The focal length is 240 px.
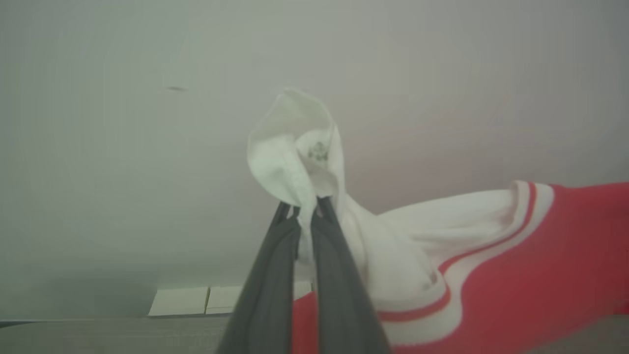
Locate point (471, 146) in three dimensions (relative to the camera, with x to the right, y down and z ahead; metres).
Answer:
(0.178, -0.024, 0.267)

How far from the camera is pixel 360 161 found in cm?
28.0

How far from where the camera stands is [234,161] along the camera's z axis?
0.934 feet

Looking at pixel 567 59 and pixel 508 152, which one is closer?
pixel 567 59

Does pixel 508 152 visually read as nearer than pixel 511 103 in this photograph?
No

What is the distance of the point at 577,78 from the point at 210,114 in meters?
0.37

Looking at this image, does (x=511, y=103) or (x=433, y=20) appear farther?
(x=511, y=103)

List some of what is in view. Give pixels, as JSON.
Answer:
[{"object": "garment", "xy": [491, 275]}, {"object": "white sleeve", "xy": [290, 147]}]

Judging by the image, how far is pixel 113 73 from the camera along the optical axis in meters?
0.23

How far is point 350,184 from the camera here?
0.30 metres

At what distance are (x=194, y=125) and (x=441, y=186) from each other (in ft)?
0.98

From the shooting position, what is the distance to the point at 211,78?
0.23m

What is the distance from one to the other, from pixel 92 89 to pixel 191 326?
253mm

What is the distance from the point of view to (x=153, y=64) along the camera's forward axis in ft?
0.73

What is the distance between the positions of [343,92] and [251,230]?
246 mm

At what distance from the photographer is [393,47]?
0.693 ft

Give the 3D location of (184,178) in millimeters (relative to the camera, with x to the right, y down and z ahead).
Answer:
(-160, 14, 300)

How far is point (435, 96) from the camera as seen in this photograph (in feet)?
0.77
